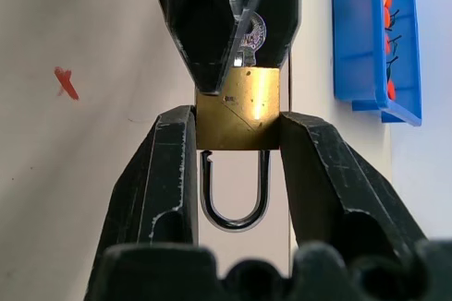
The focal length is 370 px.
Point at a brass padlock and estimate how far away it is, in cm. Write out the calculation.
Position in the image: (238, 120)
Edge pixels: (238, 67), (238, 150)
Span in pixels = 150 − 67 = 83 px
True span ≈ 2.3 cm
Distance = focal length × true span / span in pixels = 370 × 2.3 / 83 = 10.3 cm
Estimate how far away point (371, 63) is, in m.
0.385
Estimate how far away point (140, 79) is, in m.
0.190
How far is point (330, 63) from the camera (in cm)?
41.2
